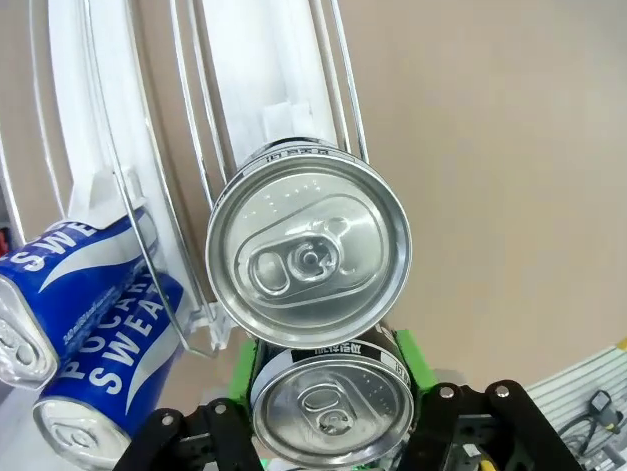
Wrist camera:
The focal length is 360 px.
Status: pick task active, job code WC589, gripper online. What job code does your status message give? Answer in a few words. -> WC589
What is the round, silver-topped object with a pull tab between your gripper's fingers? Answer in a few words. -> A drink can
Looking at this photo, what's the depth of the black aluminium can located at <333, 409>? No need to be exact. -> 107 millimeters
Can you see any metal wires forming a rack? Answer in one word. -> Yes
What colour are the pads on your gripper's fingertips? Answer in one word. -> Green
